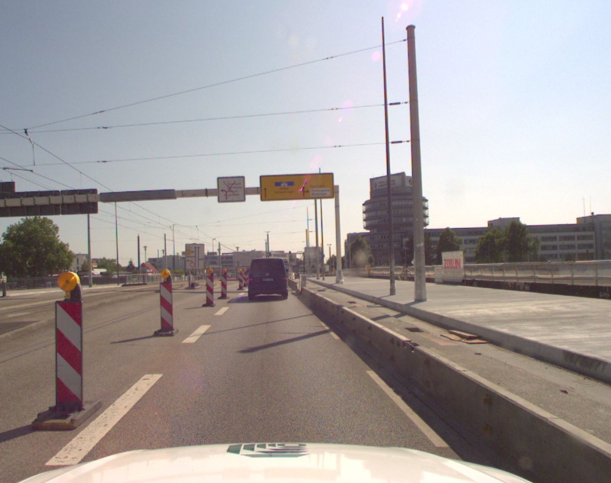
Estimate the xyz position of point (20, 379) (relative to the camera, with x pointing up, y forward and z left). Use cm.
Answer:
(-188, 630, 397)

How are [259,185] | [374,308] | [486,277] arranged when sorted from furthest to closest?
[259,185], [486,277], [374,308]

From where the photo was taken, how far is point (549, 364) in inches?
302

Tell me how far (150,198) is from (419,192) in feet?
85.4

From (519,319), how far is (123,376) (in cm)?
869

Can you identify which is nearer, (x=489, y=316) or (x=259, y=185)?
(x=489, y=316)

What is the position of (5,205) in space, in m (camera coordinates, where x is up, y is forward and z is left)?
(2.92, 37.04, 24.38)

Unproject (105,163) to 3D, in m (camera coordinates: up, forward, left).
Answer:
(2.82, 17.08, 7.35)

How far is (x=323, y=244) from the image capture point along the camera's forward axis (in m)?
52.8

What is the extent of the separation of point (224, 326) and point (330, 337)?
3.35 meters

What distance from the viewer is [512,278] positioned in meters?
22.3

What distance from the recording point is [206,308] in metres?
18.0

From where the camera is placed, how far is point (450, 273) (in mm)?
29370

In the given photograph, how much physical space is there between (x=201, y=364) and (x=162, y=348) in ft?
6.11

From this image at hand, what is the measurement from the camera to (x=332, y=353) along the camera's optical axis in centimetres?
835

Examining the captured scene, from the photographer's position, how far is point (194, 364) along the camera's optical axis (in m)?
7.30

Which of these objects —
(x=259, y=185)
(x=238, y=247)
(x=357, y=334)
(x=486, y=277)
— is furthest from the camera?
(x=238, y=247)

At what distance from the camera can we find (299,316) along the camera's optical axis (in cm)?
1458

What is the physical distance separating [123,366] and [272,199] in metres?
31.6

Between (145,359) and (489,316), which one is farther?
(489,316)

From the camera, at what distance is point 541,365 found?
7.62m

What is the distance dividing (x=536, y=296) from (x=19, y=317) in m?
16.4
